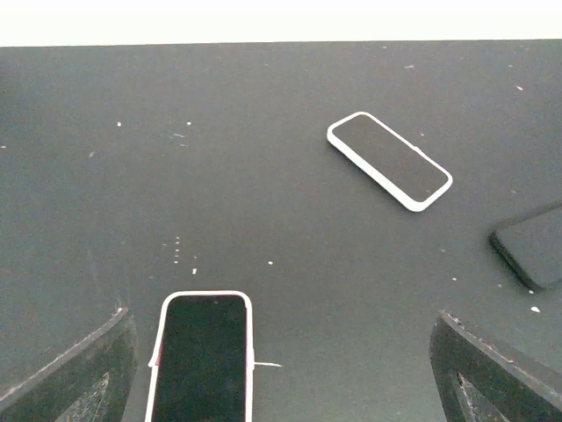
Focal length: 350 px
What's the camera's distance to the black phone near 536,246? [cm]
Maybe 36.4 centimeters.
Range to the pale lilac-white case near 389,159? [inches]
Close to 16.6 inches.
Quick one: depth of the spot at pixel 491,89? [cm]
53.4 centimeters or so.
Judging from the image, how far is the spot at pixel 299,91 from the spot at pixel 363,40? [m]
I'd say 0.193 meters.
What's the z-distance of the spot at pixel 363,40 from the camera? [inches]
I'd say 23.0 inches.
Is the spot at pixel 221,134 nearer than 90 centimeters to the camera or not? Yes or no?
Yes.
